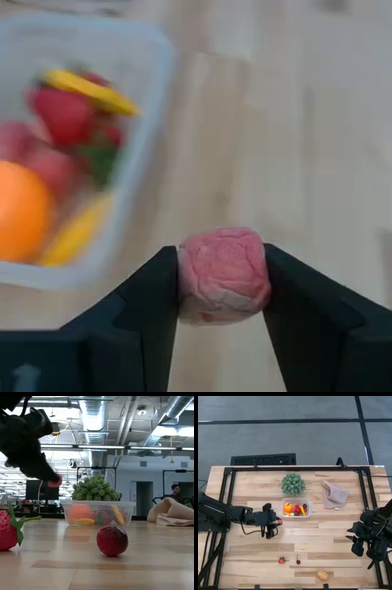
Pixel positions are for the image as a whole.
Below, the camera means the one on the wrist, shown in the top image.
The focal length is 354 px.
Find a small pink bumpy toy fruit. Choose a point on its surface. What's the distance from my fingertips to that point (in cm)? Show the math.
Where the fingertips would meet: pixel (216, 261), depth ≈ 11.0 cm
Small pink bumpy toy fruit: pixel (223, 275), depth ≈ 8.8 cm
Forward = object depth - fingertip depth = 8.8 - 11.0 = -2.2 cm
Right of the fingertips ≈ 0.0 cm
Down from the fingertips ≈ 0.0 cm
Straight-line distance = sqrt(forward^2 + right^2 + down^2) = sqrt((-2.2)^2 + 0.0^2 + 0.0^2) = 2.2 cm
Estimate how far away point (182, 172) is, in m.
0.233
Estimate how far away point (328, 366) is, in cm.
6.4
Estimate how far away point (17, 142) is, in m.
0.214
